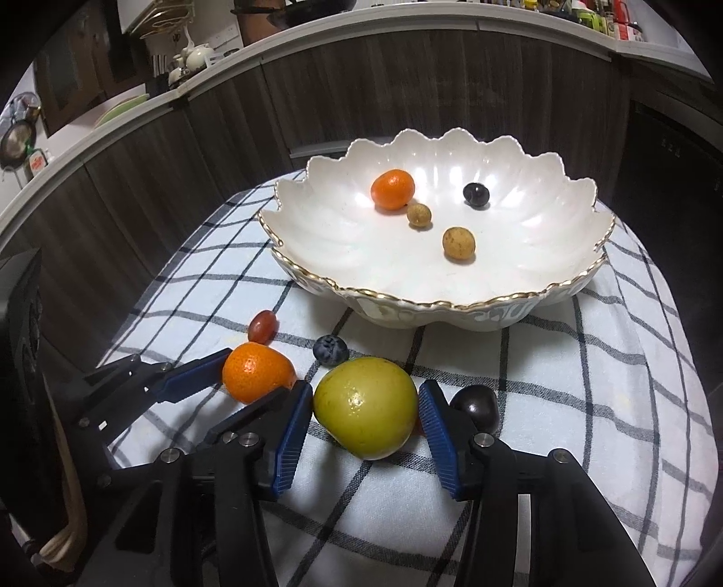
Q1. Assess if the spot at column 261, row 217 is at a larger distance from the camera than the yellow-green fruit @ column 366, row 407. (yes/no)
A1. Yes

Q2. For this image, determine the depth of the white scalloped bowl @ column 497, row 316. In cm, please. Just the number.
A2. 11.6

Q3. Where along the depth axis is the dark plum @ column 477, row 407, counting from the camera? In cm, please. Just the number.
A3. 12.2

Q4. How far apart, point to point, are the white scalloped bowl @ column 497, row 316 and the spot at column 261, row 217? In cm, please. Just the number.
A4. 16.5

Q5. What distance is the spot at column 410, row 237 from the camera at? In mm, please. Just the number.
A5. 240

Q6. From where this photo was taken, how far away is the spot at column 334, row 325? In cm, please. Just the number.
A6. 19.9

